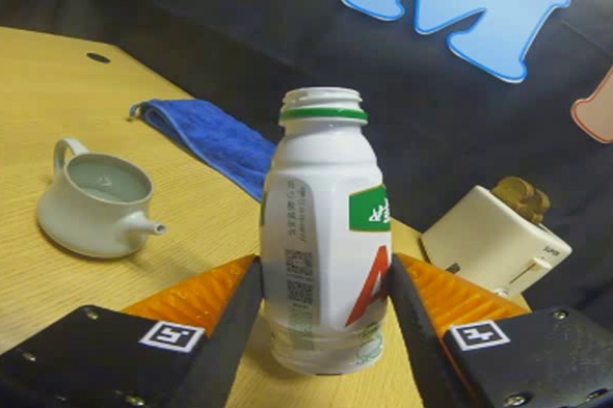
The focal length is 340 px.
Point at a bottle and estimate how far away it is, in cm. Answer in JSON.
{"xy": [328, 255], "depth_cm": 12.3}
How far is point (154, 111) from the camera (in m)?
0.443
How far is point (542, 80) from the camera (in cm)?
48.6
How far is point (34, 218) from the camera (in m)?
0.175
